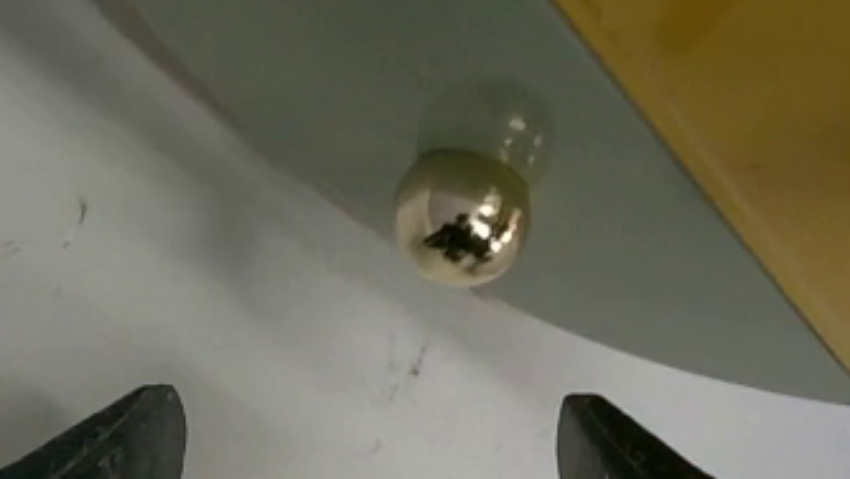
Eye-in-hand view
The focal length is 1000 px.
The width across the metal knob seen at (459, 205) works out to 0.8 inches.
Measured from the camera, the metal knob seen at (459, 205) is 6.2 inches away.
